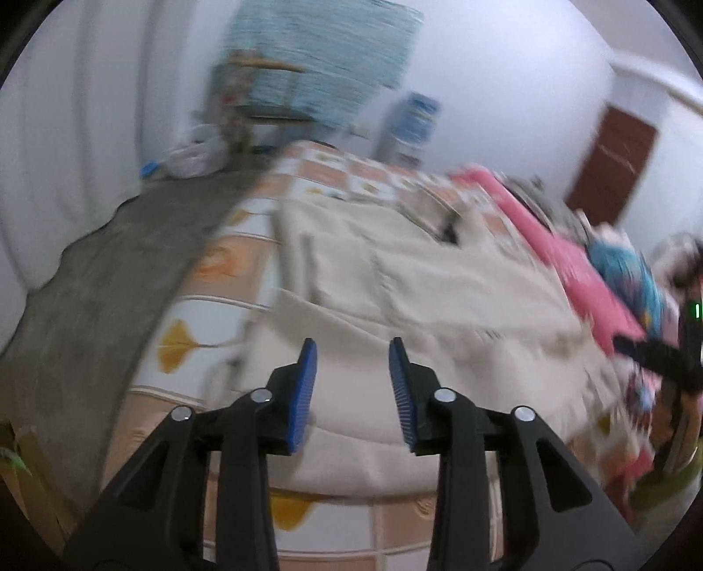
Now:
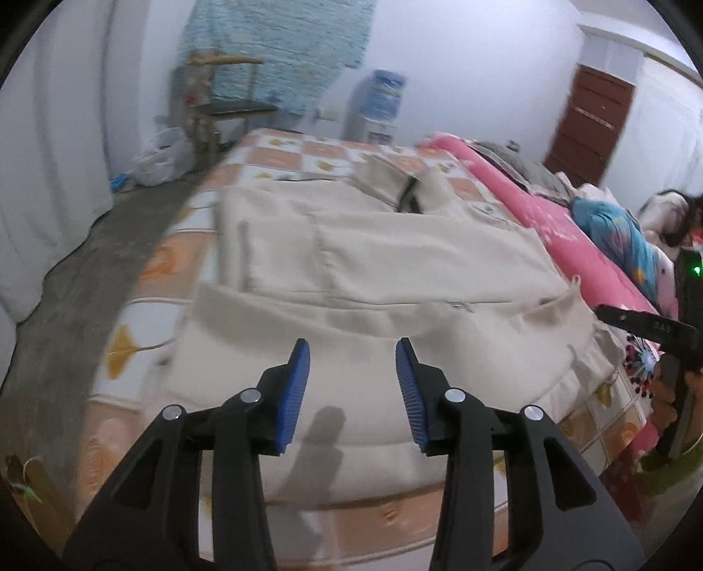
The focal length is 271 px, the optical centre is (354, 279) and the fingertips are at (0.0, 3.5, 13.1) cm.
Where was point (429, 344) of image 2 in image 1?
[469, 366]
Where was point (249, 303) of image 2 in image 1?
[324, 315]
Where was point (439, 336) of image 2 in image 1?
[477, 360]
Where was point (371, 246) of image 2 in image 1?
[419, 273]
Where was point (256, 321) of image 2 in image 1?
[328, 332]
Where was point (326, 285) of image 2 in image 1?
[385, 305]
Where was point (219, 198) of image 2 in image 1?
[276, 208]
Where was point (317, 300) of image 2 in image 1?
[377, 318]
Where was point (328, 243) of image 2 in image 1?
[385, 267]
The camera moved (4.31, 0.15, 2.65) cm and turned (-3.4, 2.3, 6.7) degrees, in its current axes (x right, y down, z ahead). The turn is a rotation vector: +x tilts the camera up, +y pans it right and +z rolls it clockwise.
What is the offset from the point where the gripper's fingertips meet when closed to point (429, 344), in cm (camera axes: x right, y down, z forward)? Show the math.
In image 1: (469, 366)
Lens distortion: too large to triangulate
Estimated depth ≈ 20.1 cm
Right of the camera ≈ 5.9 cm
Down from the camera ≈ 5.1 cm
From the fingertips = (right, down, depth) - fingertips = (5.9, 5.1, 20.1) - (0.0, 3.5, 13.1) = (5.9, 1.6, 7.0) cm
Is that point where the fingertips would close? no
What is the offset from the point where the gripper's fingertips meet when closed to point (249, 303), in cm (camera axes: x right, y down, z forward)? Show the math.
In image 1: (324, 315)
Lens distortion: too large to triangulate
Estimated depth ≈ 17.7 cm
Right of the camera ≈ -7.2 cm
Down from the camera ≈ 1.7 cm
From the fingertips = (right, down, depth) - fingertips = (-7.2, 1.7, 17.7) - (0.0, 3.5, 13.1) = (-7.2, -1.8, 4.6) cm
Is that point where the fingertips would close? no
